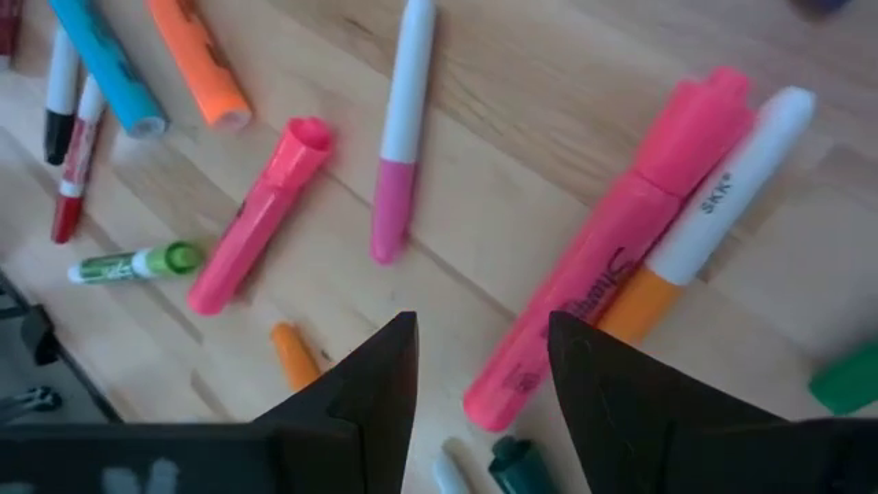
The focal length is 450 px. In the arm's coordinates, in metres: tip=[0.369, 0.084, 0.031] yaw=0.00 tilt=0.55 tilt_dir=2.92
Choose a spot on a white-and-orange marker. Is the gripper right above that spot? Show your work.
White-and-orange marker: pixel (714, 206)
Going straight down, the gripper lands at: (539, 280)
Gap right in the image ~ 0.045 m
Gap up in the image ~ 0.029 m
Image right, in the arm's axes = (cos(yaw), sin(yaw)) = (cos(0.00), sin(0.00)) = (1.000, 0.000)
Image up, in the arm's axes = (-sin(yaw), cos(yaw)) = (0.000, 1.000)
Move = gap right * image right + gap up * image up = 0.045 * (1.000, 0.000) + 0.029 * (0.000, 1.000) = (0.045, 0.029) m
Goal = tip + move = (0.369, 0.084) + (0.045, 0.029) = (0.414, 0.113) m
Length of the move = sqrt(0.045**2 + 0.029**2) = 0.054 m
Lined up (within 0.02 m)? 0.054 >= 0.02, so no
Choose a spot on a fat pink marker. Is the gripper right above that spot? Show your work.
Fat pink marker: pixel (604, 261)
Going straight down, the gripper lands at: (539, 280)
Gap right in the image ~ 0.021 m
Gap up in the image ~ 0.013 m
Image right, in the arm's axes = (cos(yaw), sin(yaw)) = (cos(0.00), sin(0.00)) = (1.000, 0.000)
Image up, in the arm's axes = (-sin(yaw), cos(yaw)) = (0.000, 1.000)
Move = gap right * image right + gap up * image up = 0.021 * (1.000, 0.000) + 0.013 * (0.000, 1.000) = (0.021, 0.013) m
Goal = tip + move = (0.369, 0.084) + (0.021, 0.013) = (0.390, 0.097) m
Length of the move = sqrt(0.021**2 + 0.013**2) = 0.025 m
Lined up (within 0.02 m)? 0.025 >= 0.02, so no
